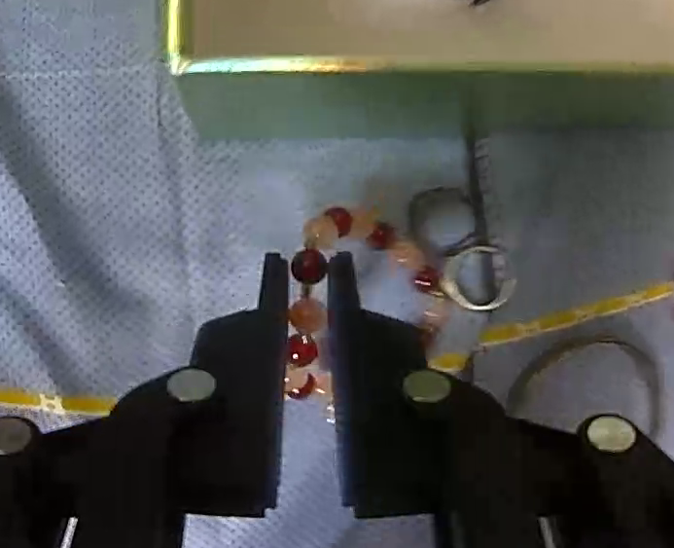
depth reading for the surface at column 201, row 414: 8.1 centimetres
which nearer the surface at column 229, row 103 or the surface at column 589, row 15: the surface at column 229, row 103
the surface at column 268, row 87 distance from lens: 10.1 centimetres
